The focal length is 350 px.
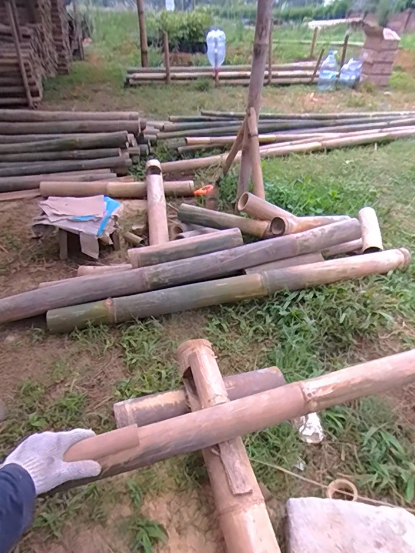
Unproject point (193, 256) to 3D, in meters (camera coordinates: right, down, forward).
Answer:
(-0.052, -0.073, 1.269)

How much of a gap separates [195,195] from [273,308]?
1126mm

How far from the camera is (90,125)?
7.071ft

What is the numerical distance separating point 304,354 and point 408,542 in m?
0.492

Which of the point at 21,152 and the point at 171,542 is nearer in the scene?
the point at 171,542

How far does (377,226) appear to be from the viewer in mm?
1489

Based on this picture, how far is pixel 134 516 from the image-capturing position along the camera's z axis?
73.4 centimetres

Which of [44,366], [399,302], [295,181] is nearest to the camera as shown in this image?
[44,366]

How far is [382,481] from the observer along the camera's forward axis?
0.773 m

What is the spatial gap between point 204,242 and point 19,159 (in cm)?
154.1

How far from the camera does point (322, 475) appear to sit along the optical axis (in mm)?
816

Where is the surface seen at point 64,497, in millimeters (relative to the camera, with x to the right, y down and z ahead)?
(-311, 483, 765)

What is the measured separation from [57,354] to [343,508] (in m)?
0.863

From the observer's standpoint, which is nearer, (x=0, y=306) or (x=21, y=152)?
(x=0, y=306)

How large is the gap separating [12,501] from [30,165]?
2.078 meters

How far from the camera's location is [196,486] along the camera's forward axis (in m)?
0.764

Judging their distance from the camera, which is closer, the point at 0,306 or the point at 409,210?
the point at 0,306

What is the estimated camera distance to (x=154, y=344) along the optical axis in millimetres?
1116

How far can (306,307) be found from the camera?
3.859ft

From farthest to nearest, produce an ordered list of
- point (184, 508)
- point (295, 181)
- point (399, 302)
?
point (295, 181)
point (399, 302)
point (184, 508)

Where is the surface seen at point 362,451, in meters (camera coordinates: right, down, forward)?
(0.365, 0.413, 0.826)

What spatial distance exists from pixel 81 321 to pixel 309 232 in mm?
867

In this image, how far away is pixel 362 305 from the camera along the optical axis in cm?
114.4
